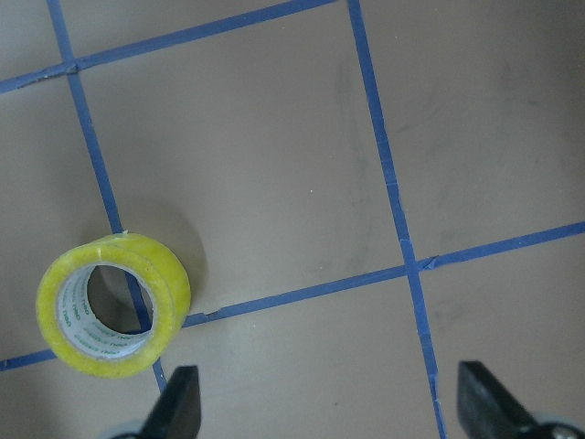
Query: Please report the distance between the fingertips and the tape located at (92, 347).
Result: 27.2 cm
